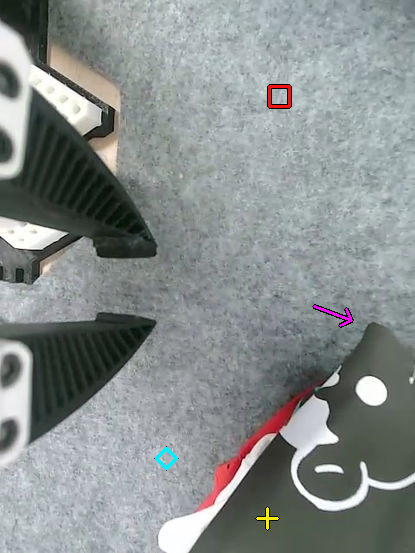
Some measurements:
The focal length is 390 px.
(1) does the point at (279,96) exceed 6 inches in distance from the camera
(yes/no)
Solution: yes
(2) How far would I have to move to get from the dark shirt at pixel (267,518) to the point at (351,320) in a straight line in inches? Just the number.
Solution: 4.1
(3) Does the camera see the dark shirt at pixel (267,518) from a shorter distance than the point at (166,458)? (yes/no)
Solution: yes
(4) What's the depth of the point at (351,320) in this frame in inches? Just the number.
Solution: 8.0
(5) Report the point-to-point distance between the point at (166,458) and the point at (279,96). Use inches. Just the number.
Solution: 8.6
